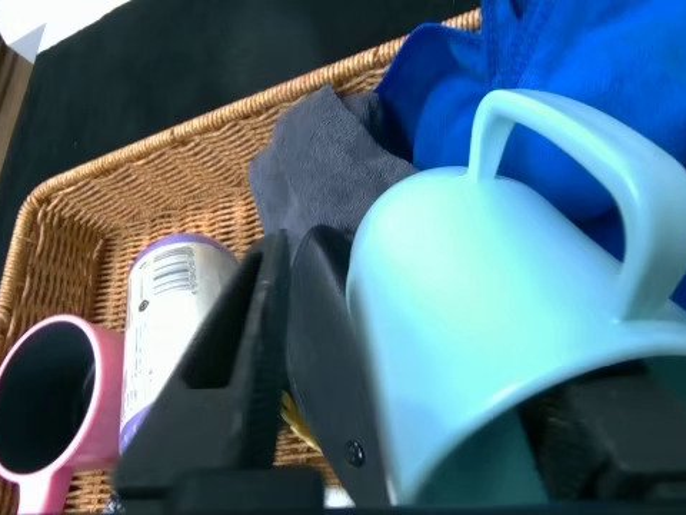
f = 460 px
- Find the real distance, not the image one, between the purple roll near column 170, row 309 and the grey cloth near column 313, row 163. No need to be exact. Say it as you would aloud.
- Ten centimetres
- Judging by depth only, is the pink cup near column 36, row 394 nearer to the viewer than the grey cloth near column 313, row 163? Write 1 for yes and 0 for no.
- 0
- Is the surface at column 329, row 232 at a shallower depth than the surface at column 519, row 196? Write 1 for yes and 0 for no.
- 0
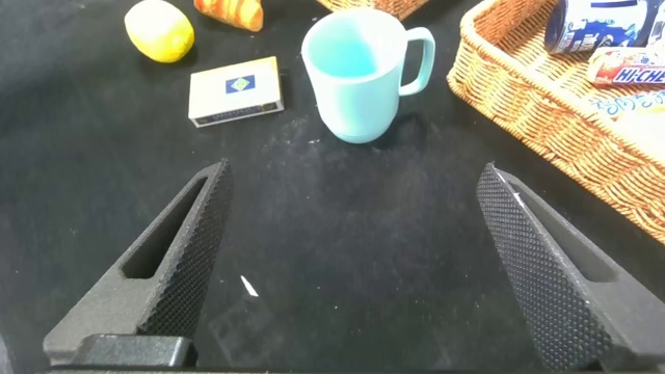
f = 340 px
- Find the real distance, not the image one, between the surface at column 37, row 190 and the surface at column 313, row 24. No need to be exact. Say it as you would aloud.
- Thirty-six centimetres
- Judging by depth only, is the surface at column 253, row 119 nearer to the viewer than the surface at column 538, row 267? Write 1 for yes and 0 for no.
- 0
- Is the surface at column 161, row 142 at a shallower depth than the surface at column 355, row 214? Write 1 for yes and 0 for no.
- 0
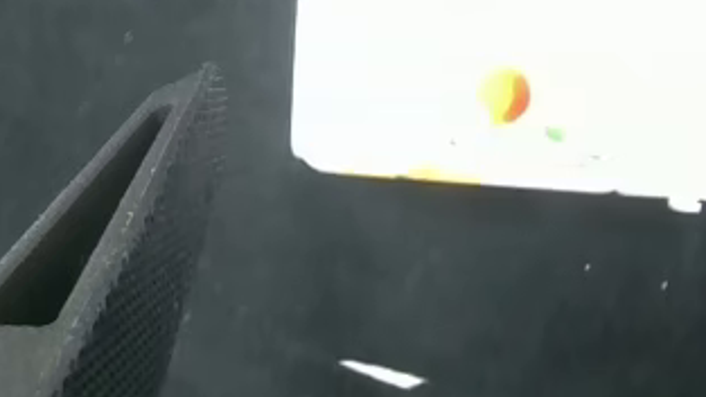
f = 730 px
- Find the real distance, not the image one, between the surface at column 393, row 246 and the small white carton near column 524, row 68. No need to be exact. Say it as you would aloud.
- Seven centimetres
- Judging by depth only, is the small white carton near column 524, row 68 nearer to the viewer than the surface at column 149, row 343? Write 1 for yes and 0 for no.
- 0
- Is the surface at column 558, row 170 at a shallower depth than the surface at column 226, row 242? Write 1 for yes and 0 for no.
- 1
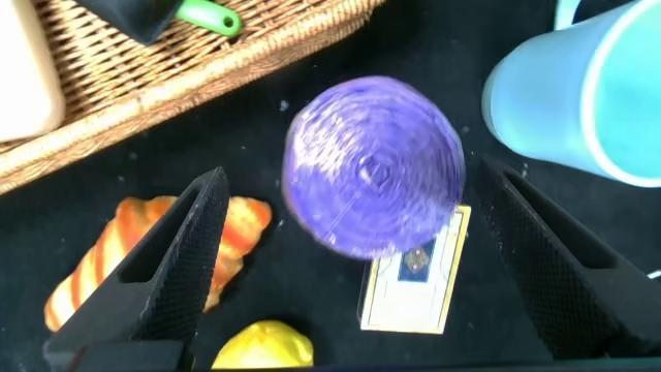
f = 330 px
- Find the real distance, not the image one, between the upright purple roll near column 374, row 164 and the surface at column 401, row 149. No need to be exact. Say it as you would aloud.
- One centimetre
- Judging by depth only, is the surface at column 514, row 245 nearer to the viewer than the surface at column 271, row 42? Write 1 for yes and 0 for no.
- 1
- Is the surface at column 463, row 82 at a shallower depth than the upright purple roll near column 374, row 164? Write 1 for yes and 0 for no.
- 0
